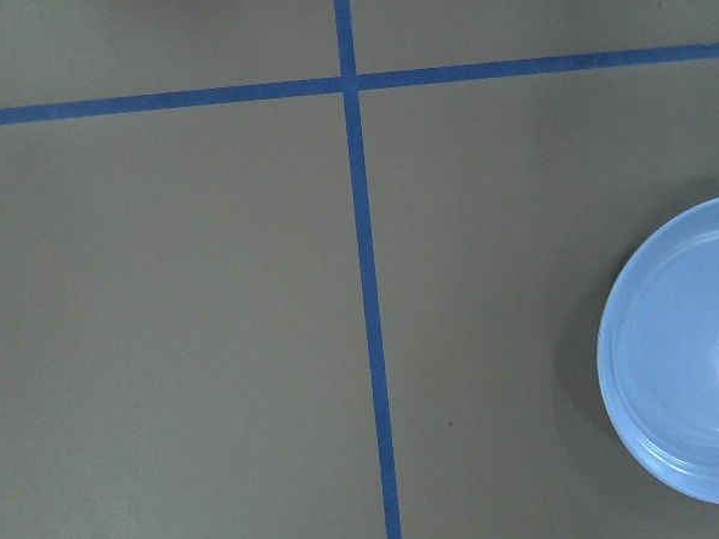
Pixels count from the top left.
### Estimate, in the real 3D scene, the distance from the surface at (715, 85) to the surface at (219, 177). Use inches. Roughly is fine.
13

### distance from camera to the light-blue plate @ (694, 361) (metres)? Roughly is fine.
0.38

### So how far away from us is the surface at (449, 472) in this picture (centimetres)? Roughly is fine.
39

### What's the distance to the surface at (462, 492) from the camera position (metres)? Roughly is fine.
0.39

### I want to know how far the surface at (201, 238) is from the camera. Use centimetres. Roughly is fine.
37

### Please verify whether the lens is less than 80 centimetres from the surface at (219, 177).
Yes.

